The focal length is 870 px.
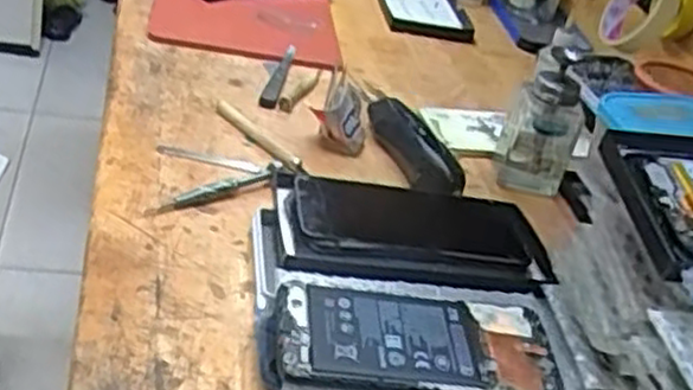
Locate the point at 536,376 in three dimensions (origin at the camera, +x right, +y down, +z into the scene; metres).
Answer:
(0.107, 0.102, 0.503)

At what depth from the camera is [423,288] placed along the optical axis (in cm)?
55.0

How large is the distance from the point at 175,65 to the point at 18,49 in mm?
1342

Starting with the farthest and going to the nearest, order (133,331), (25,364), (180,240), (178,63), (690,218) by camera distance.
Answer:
(25,364) > (178,63) > (180,240) > (133,331) > (690,218)

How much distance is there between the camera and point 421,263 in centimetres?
57.0

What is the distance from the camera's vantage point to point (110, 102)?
700 millimetres

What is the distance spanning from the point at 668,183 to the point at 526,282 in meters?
0.14

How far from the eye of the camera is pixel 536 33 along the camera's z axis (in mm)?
1082

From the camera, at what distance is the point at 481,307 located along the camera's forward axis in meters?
0.54

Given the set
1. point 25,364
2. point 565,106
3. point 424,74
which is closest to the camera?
point 565,106

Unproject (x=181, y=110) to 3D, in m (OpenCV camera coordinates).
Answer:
(-0.138, -0.071, 0.717)

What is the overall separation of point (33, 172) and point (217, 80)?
43.14 inches

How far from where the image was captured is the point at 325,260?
0.55m

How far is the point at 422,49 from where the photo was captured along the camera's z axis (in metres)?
0.97

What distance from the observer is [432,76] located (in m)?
0.91

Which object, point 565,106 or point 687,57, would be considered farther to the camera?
point 687,57

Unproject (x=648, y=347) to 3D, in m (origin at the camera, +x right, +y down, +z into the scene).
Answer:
(0.155, 0.078, 0.461)

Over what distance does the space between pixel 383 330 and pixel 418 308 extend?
3.3cm

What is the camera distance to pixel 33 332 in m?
1.40

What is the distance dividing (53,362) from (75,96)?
2.531ft

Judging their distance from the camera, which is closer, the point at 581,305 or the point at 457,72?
the point at 581,305

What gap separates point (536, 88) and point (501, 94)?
5.69 inches

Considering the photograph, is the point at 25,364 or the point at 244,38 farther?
the point at 25,364
